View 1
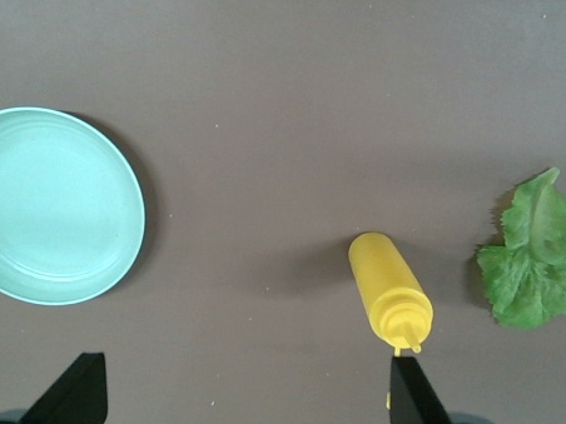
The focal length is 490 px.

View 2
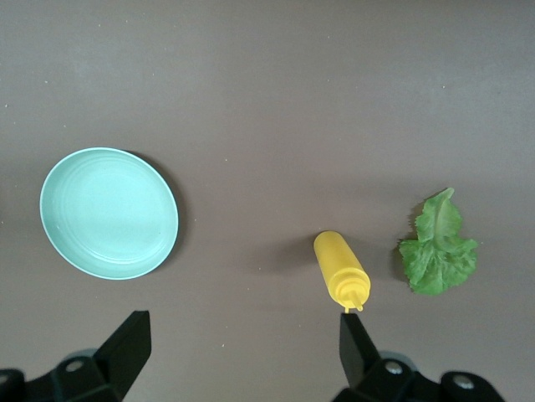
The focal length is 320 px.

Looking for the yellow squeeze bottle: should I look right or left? right
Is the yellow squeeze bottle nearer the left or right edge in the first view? right
